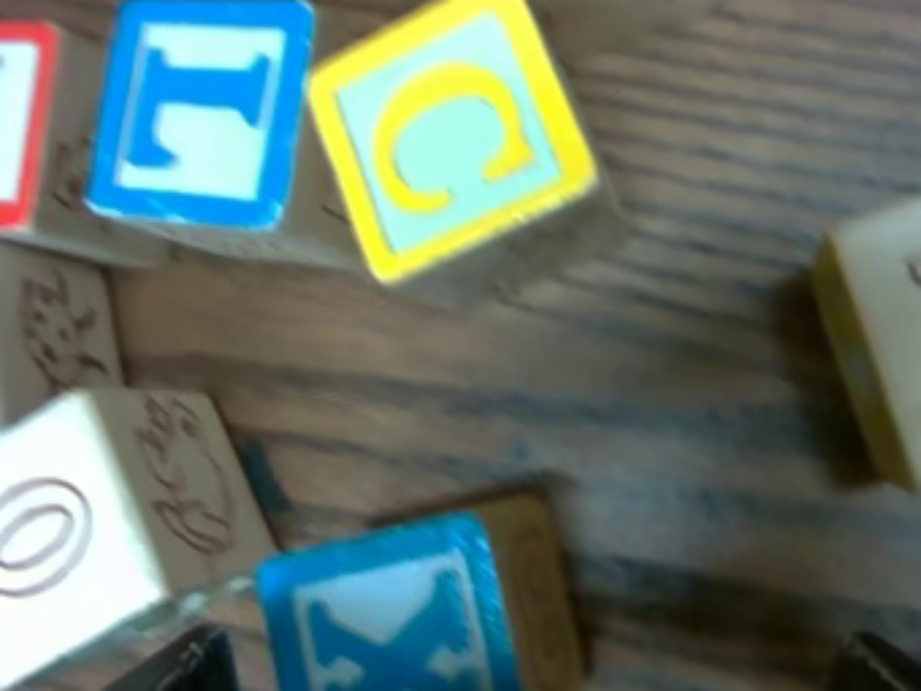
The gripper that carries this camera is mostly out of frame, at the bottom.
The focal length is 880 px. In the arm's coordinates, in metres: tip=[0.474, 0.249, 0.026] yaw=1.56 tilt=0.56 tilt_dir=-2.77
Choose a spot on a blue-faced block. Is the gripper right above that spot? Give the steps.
Blue-faced block: at (421, 627)
Where the gripper would land: (527, 675)
Error right in the image ≈ -0.012 m
Error up in the image ≈ 0.005 m
Image right, in the arm's axes = (cos(yaw), sin(yaw)) = (cos(1.56), sin(1.56)) = (0.011, 1.000)
Image up, in the arm's axes = (-sin(yaw), cos(yaw)) = (-1.000, 0.011)
Move = error right × image right + error up × image up = -0.012 × (0.011, 1.000) + 0.005 × (-1.000, 0.011) = (-0.005, -0.012) m
Target = tip + move = (0.474, 0.249) + (-0.005, -0.012) = (0.469, 0.237) m
Distance to move = √((-0.005)² + (-0.012)²) = 0.013 m
Lined up (within 0.02 m)? 0.013 < 0.02, so yes
